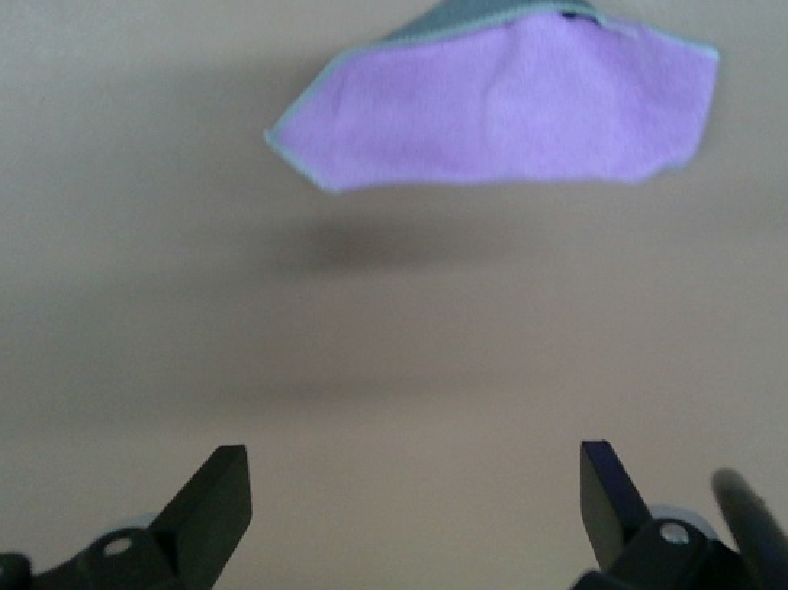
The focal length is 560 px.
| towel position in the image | column 501, row 97 |
